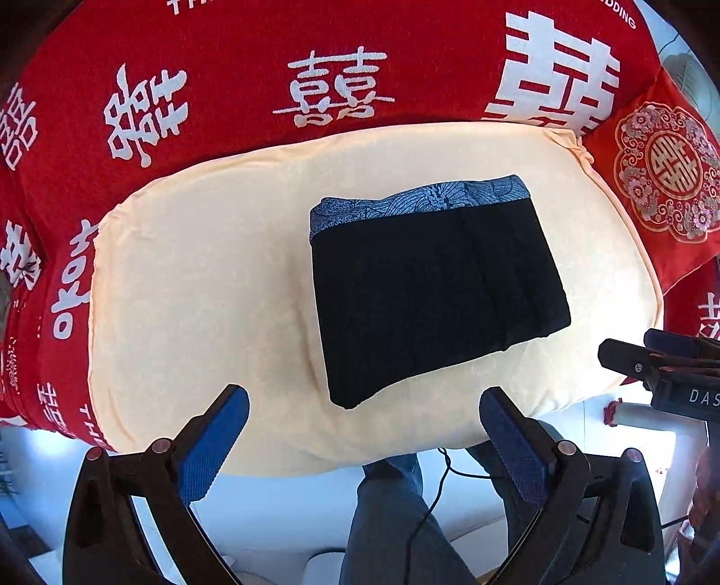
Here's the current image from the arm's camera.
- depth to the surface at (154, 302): 362 mm.
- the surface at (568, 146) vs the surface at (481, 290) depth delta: 154 mm.
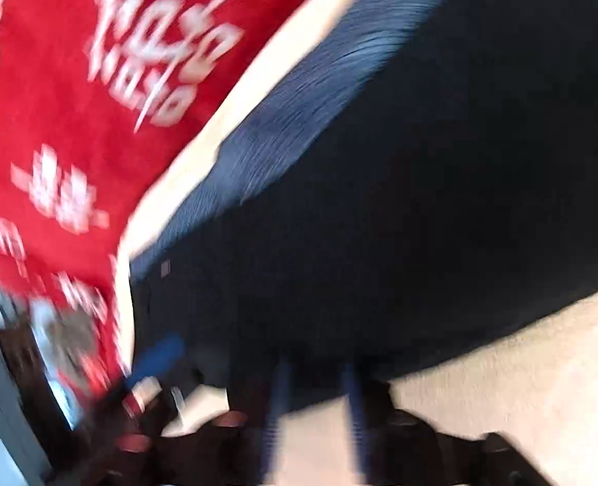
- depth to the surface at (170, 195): 403 mm.
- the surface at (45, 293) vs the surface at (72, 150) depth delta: 713 mm.
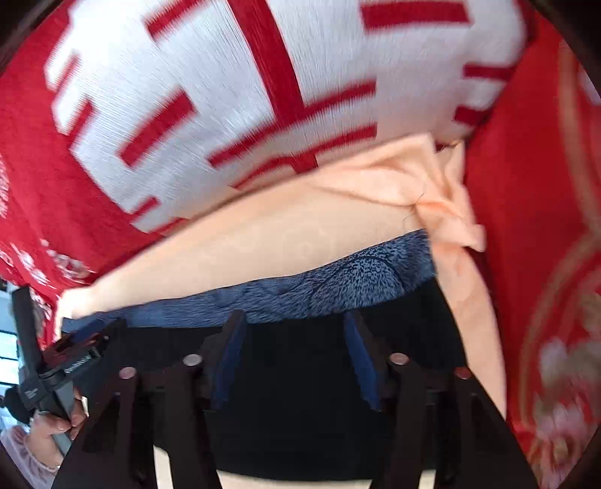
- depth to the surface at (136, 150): 120 mm.
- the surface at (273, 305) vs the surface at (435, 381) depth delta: 106 mm.
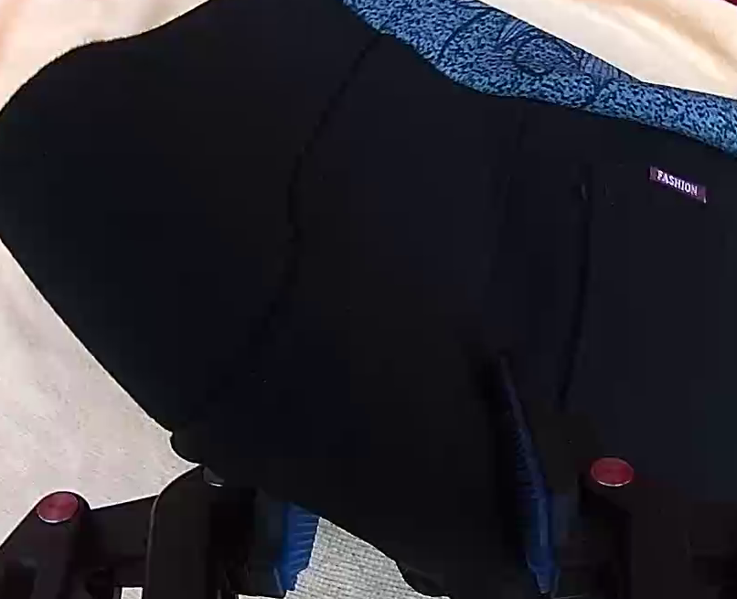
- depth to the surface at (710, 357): 136 mm.
